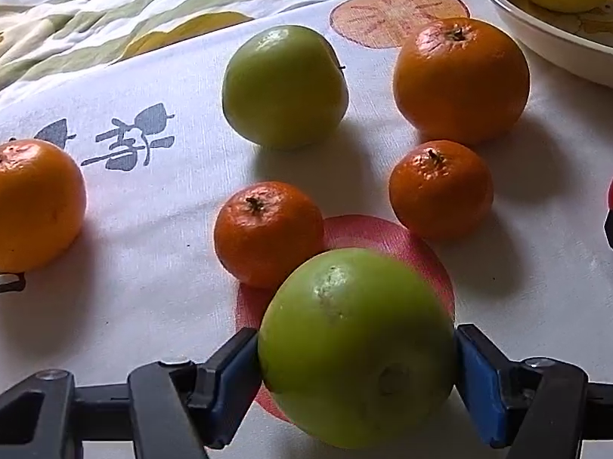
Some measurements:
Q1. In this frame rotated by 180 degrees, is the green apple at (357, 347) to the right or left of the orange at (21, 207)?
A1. left

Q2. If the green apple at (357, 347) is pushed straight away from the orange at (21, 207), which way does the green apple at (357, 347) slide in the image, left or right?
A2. right

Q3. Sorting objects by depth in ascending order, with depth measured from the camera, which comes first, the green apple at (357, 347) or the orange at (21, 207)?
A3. the green apple

